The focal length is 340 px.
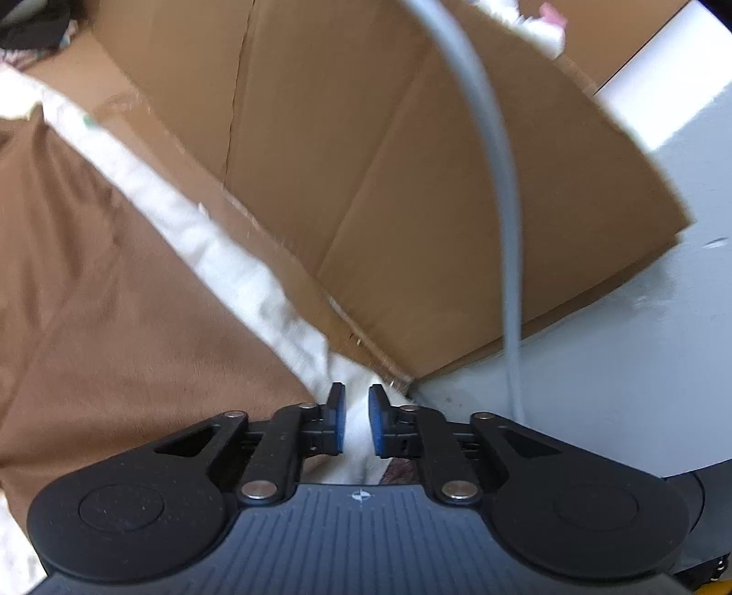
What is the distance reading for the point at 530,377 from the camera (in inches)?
6.37

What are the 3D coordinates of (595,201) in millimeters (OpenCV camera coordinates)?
(78, -35, 88)

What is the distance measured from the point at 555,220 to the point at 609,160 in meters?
0.031

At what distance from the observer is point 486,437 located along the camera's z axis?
75mm

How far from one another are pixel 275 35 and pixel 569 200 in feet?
0.529

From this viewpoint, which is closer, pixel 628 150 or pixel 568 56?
pixel 628 150

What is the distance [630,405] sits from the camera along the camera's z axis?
0.433ft

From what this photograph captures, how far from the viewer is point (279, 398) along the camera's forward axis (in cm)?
18.1

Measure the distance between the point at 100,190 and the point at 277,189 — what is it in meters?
0.150

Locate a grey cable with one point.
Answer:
(499, 160)

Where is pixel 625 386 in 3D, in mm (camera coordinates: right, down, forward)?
(134, 41, 130)

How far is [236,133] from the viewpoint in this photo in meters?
0.204

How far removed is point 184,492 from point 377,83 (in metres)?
0.147

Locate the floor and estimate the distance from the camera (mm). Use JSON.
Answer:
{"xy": [639, 343], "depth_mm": 115}

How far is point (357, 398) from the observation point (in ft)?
0.691

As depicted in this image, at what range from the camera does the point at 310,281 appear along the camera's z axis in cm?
23.6

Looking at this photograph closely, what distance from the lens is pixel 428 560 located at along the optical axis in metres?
0.040

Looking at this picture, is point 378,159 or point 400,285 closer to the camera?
point 378,159

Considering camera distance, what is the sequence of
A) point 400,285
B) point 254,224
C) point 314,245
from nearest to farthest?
point 400,285
point 314,245
point 254,224
